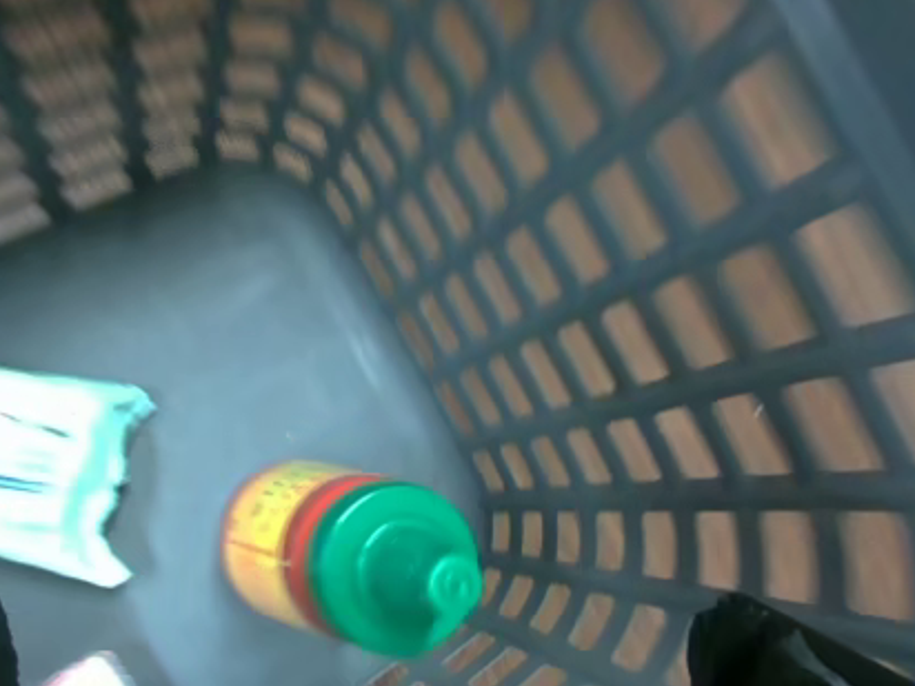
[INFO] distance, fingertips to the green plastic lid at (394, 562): 6 cm
